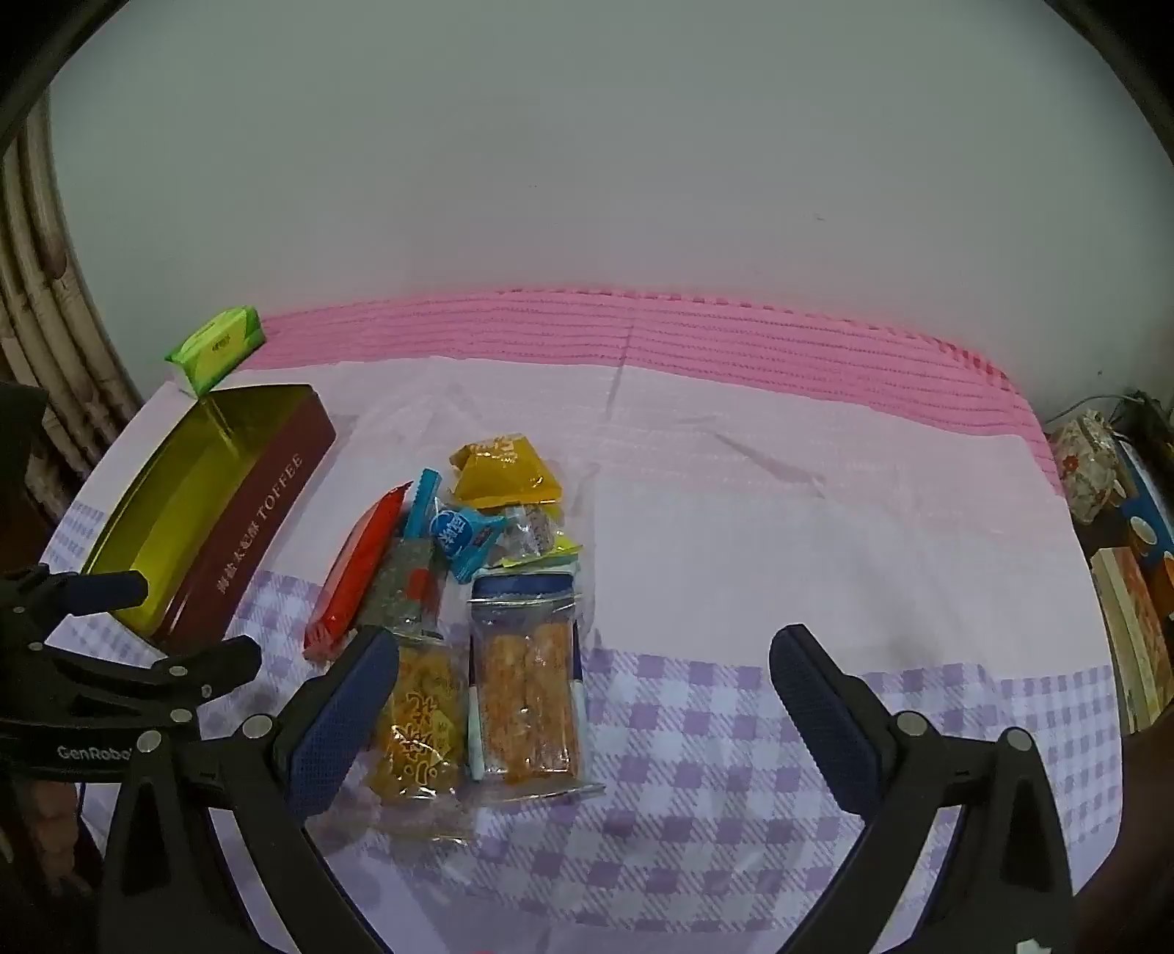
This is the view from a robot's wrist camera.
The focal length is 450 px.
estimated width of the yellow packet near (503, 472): 4.8 centimetres
